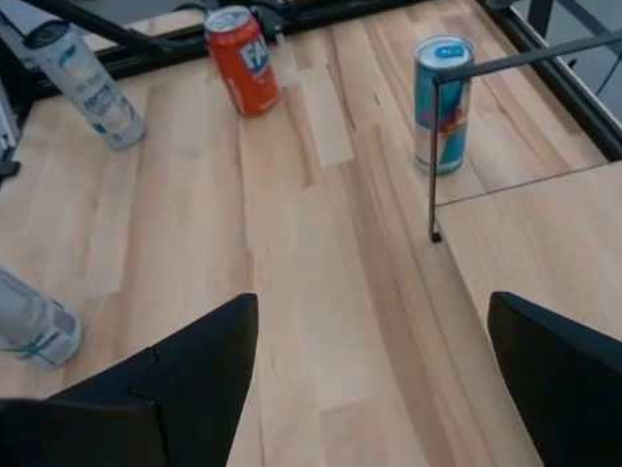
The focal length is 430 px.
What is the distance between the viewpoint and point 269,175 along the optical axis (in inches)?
20.44

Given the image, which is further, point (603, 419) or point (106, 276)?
point (106, 276)

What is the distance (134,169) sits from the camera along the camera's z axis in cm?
57.6

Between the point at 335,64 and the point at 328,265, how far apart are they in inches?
13.36

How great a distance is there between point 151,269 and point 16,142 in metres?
0.369

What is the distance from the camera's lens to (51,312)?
399mm

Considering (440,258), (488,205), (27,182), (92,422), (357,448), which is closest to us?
(92,422)

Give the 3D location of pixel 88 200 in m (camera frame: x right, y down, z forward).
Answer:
(-0.276, -0.042, 0.557)

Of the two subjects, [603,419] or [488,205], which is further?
[488,205]

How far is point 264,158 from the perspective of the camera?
0.538 metres

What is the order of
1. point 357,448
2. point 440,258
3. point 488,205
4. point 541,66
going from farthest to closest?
point 541,66 > point 440,258 > point 488,205 > point 357,448

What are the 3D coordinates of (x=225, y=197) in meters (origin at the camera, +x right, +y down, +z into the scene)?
(-0.098, -0.042, 0.512)

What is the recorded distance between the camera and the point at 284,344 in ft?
1.279

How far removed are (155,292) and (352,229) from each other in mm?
211

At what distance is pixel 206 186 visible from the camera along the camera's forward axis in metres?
0.529

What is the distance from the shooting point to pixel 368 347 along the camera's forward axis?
373 millimetres

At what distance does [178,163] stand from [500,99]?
41.1 centimetres

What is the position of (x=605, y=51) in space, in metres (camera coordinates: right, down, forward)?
(1.269, -0.785, 1.782)

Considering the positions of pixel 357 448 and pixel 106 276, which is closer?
pixel 357 448

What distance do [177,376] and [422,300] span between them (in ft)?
1.133

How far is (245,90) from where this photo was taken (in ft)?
1.805

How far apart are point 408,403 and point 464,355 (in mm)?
61

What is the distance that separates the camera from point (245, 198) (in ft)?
1.655
